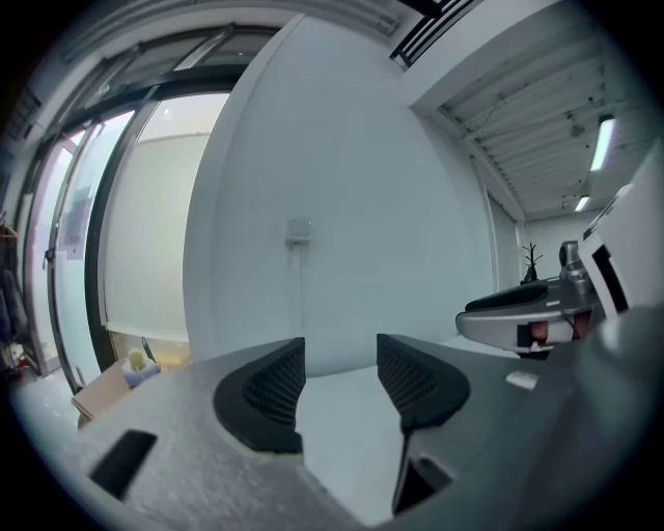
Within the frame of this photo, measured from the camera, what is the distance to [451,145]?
1.035m

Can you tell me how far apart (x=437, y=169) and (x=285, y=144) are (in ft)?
3.196

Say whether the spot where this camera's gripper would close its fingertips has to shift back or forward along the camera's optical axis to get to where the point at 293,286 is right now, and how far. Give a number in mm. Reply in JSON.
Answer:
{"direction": "forward", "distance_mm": 394}

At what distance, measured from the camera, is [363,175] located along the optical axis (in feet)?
2.059

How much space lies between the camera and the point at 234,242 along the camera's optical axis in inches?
17.39

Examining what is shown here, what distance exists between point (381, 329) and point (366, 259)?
0.954 ft

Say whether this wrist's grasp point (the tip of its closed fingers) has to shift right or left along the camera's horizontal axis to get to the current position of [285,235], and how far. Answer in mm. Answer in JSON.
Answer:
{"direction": "left", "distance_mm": 161}

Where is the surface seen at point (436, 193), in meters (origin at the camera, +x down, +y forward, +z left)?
(-0.433, 0.822, -0.628)

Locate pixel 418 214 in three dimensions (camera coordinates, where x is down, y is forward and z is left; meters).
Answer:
(-0.256, 0.739, -0.437)

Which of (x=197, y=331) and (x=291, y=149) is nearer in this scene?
(x=197, y=331)

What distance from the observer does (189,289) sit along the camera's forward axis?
36.3 centimetres

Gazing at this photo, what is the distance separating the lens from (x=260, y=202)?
18.69 inches

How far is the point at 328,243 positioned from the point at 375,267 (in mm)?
213

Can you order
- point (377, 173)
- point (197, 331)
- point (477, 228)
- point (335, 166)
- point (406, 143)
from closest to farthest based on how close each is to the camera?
point (197, 331)
point (335, 166)
point (377, 173)
point (406, 143)
point (477, 228)

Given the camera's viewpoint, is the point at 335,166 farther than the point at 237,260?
Yes

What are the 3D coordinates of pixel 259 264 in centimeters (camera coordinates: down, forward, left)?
(0.5, 46.9, 23.6)

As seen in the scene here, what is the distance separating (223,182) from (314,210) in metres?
0.332

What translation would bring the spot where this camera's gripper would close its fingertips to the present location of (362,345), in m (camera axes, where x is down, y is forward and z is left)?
(0.269, 0.456, -0.102)

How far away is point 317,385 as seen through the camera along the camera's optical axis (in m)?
0.412

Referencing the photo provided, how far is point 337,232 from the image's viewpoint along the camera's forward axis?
0.571m

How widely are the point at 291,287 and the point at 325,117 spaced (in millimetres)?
771

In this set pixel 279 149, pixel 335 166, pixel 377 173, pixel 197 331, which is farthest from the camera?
pixel 377 173

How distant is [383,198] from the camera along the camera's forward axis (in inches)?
25.93

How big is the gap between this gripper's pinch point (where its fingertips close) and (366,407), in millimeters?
383

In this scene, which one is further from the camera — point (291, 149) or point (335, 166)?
point (335, 166)

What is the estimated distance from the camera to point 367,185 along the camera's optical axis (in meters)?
0.632
